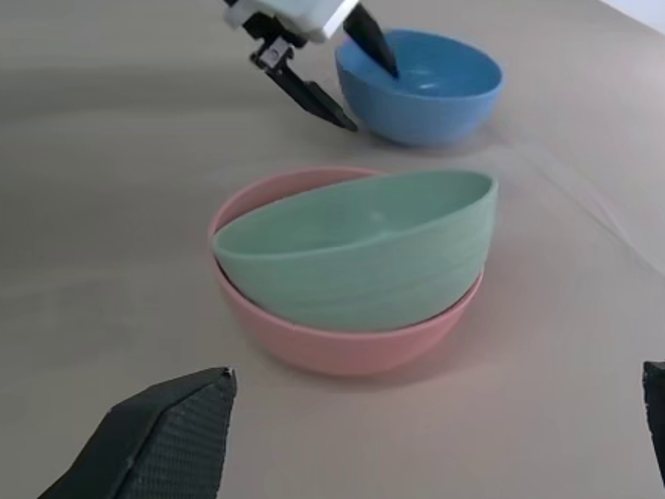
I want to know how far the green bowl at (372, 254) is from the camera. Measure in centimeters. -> The depth is 24cm.
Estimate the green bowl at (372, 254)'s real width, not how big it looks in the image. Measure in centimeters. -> Roughly 12cm.
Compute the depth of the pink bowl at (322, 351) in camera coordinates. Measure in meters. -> Estimated at 0.27m.
